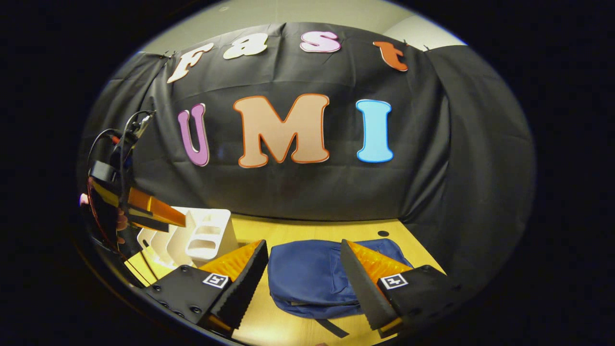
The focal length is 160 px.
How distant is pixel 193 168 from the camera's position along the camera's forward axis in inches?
22.54

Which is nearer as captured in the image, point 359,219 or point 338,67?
point 338,67

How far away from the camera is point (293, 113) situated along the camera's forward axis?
526 mm

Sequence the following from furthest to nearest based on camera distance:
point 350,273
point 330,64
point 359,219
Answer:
point 359,219
point 330,64
point 350,273

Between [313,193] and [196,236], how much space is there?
48.3 cm

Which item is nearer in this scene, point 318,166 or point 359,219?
point 318,166

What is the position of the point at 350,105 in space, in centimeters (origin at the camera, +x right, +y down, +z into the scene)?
(16.9, -32.8, 54.5)

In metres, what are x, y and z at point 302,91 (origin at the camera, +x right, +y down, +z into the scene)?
(-0.022, -0.375, 0.503)

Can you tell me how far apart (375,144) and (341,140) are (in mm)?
147

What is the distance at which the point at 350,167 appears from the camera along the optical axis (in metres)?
0.62

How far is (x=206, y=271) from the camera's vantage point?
0.06m

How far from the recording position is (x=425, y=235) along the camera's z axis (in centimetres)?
68.2

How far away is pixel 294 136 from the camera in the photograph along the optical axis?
55.8 cm

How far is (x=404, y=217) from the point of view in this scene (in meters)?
0.69

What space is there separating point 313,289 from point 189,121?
845mm

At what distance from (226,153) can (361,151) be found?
0.56 meters

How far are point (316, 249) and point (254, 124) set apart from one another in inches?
21.11

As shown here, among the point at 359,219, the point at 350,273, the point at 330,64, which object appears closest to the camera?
the point at 350,273

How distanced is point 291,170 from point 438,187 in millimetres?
809

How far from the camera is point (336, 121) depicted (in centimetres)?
56.3

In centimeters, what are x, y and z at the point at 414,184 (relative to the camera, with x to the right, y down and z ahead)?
(53.5, 3.7, 64.1)

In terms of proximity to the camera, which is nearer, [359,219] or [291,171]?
[291,171]

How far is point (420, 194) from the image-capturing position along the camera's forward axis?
661 mm
